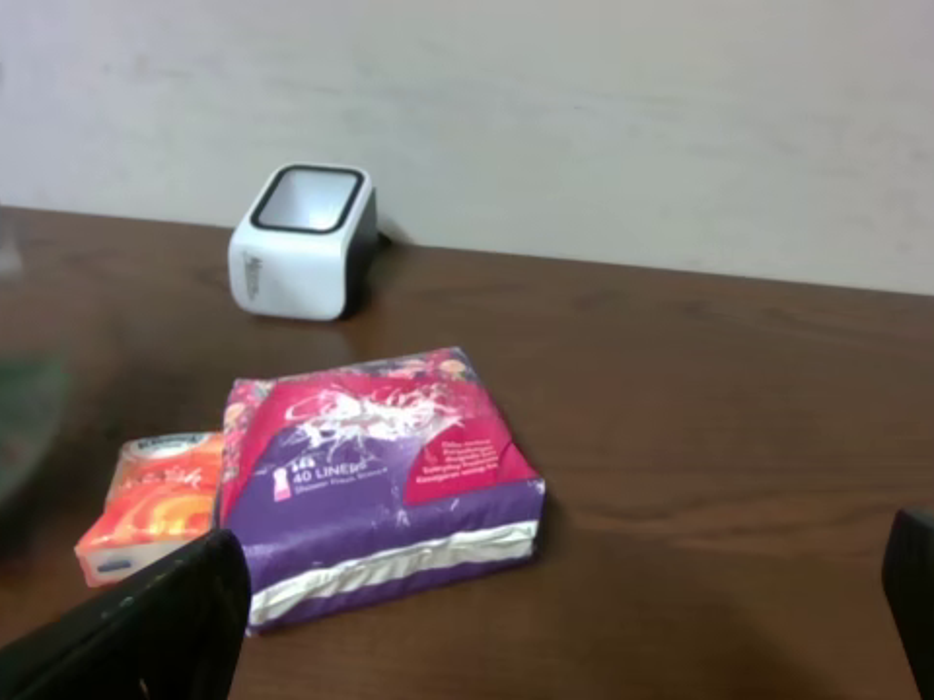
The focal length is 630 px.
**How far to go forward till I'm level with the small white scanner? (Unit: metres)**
The forward distance from the fingertips along the approach axis to the small white scanner is 0.382 m.

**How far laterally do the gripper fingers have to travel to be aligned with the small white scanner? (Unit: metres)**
The side-to-side move that centers the gripper on the small white scanner is 0.184 m to the left.

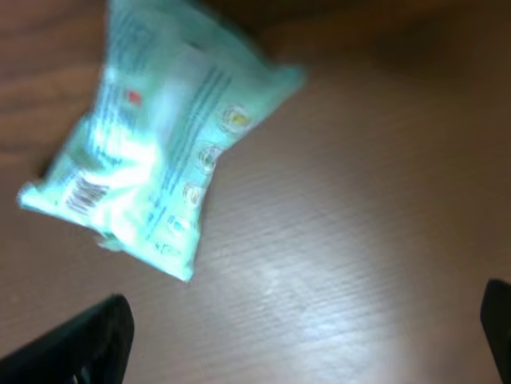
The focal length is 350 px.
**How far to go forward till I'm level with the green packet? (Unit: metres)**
The forward distance from the fingertips along the approach axis to the green packet is 0.065 m.

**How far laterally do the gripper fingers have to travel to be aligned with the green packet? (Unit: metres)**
The side-to-side move that centers the gripper on the green packet is 0.042 m to the left.

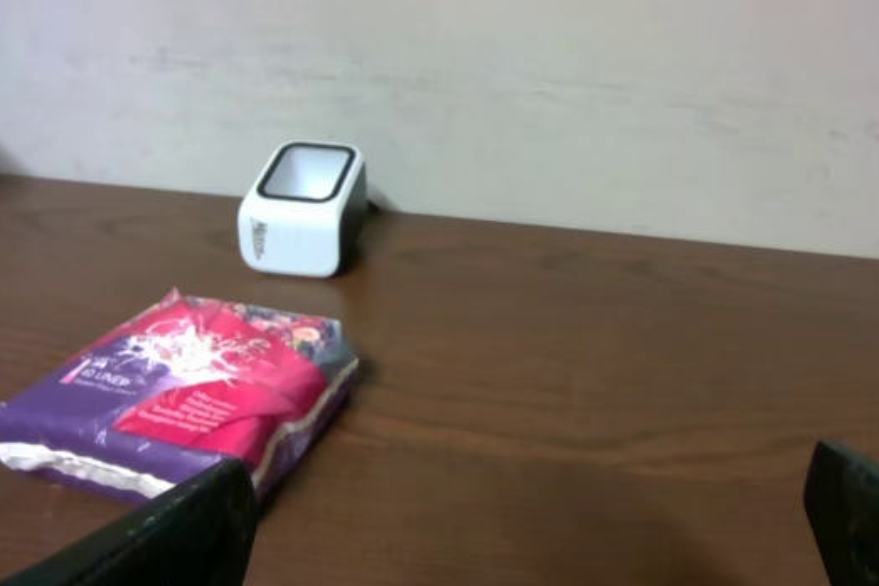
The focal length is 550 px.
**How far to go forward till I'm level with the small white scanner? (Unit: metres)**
The forward distance from the fingertips along the approach axis to the small white scanner is 0.382 m.

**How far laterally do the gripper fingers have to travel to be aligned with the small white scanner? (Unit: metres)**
The side-to-side move that centers the gripper on the small white scanner is 0.183 m to the left.

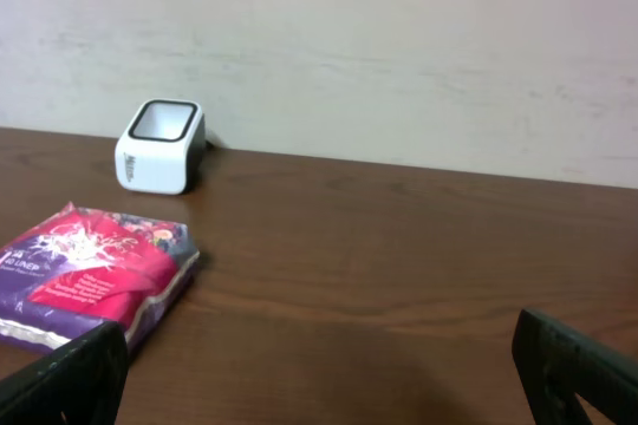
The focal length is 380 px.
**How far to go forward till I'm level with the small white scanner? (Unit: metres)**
The forward distance from the fingertips along the approach axis to the small white scanner is 0.382 m.

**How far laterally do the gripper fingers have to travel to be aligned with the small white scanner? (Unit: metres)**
The side-to-side move that centers the gripper on the small white scanner is 0.183 m to the left.

